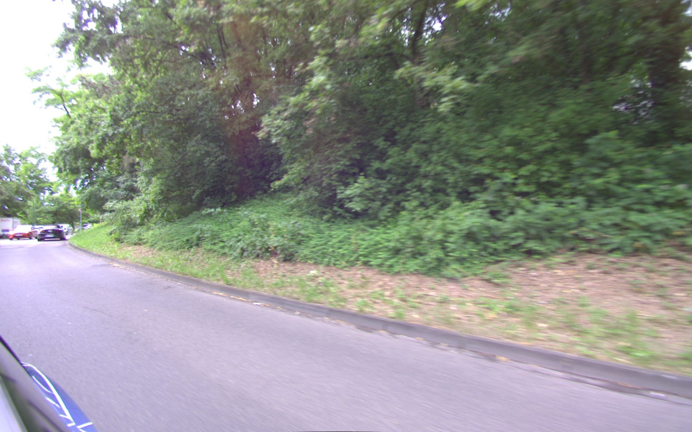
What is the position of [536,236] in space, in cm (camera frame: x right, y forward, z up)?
(304, 556, -33)

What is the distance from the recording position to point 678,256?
454 cm

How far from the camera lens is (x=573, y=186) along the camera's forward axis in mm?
5838

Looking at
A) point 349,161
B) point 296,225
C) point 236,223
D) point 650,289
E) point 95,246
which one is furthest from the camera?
point 95,246

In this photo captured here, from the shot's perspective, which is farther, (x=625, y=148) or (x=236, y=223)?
(x=236, y=223)

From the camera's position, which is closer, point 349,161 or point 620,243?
point 620,243

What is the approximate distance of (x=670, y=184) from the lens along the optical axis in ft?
16.4

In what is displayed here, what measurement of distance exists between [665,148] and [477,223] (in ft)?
10.9

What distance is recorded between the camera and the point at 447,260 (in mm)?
5999

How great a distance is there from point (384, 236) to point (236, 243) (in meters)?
4.38

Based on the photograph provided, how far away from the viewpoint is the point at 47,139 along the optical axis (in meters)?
32.7

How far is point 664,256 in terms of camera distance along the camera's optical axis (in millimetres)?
4640

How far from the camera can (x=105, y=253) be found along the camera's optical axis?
1442 cm

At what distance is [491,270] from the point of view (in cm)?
541

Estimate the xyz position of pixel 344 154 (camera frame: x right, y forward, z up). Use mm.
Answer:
(86, 7969, 1296)

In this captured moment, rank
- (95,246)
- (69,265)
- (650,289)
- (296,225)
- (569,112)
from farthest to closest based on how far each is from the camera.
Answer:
(95,246) → (69,265) → (296,225) → (569,112) → (650,289)

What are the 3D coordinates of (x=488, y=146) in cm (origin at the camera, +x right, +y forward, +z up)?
(257, 627, 116)

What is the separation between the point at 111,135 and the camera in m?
11.2

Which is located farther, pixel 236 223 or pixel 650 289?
pixel 236 223

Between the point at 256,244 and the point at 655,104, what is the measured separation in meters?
9.61

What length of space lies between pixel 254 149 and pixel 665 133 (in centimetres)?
1410

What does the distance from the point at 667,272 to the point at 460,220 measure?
270cm

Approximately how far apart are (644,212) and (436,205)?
12.7ft
